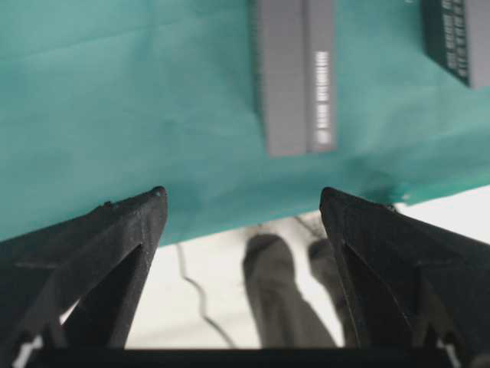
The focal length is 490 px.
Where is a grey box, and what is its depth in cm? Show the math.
Pixel: (295, 28)
Edges: (260, 78), (332, 76)
Apparent size = sqrt((332 - 260)**2 + (78 - 76)**2) = 72 px
Actual size ~ 5.4 cm
Depth = focal length * actual size / apparent size = 490 * 5.4 / 72 = 36.8 cm
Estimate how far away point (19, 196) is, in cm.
48.9
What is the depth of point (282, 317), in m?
1.156
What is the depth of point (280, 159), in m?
0.501
